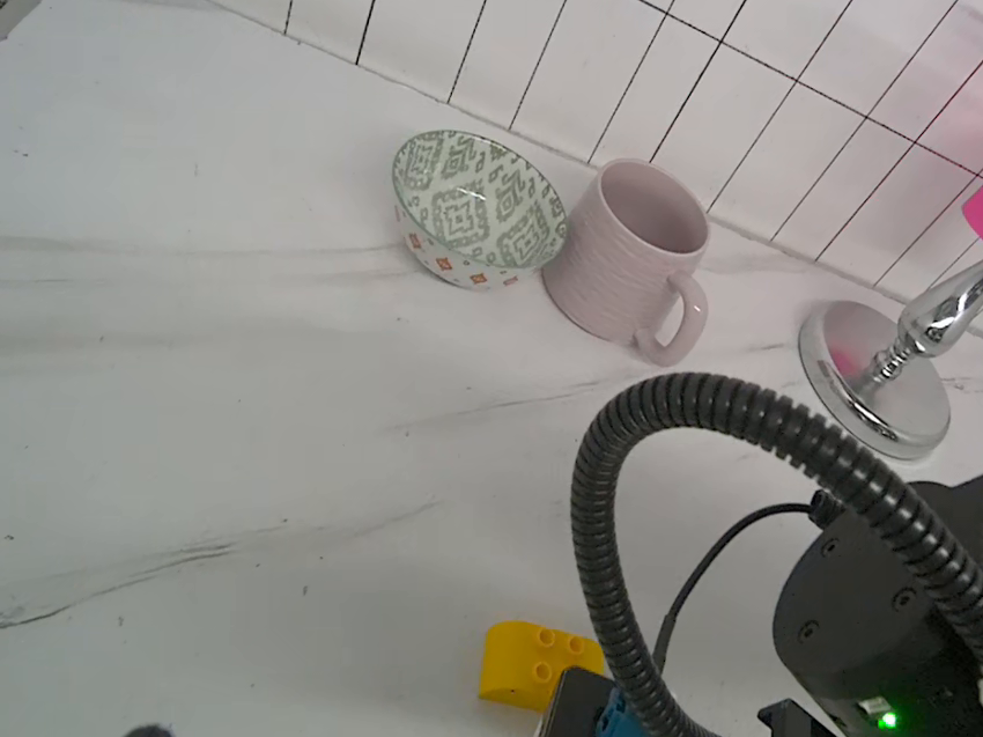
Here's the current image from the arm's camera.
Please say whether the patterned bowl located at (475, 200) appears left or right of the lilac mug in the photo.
left
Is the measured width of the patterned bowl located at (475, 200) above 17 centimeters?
no
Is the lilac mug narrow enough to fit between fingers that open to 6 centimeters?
no
